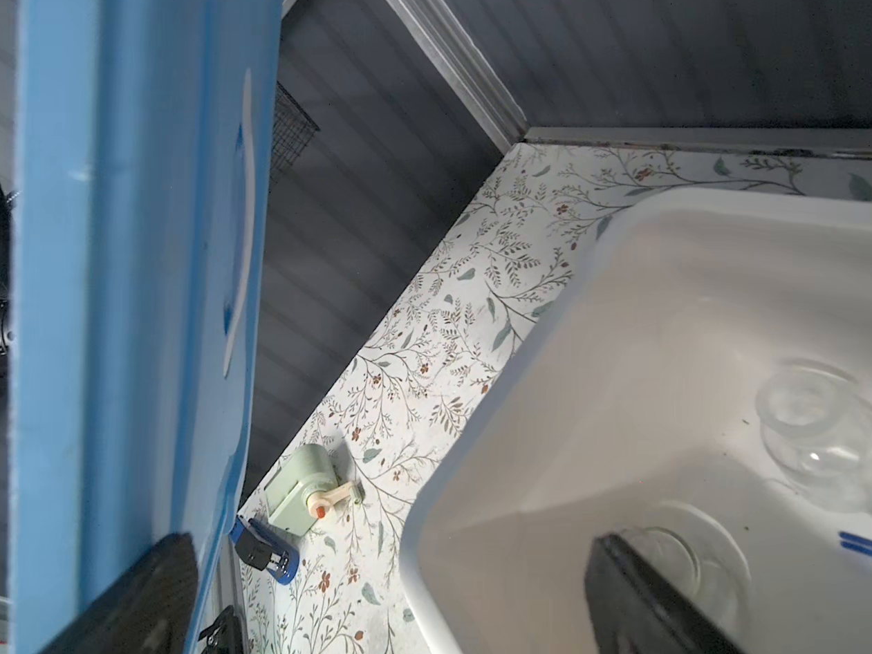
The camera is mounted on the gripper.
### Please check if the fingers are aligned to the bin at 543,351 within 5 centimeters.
nope

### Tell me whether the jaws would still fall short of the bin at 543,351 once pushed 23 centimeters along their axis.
nope

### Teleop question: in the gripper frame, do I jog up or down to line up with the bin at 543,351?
down

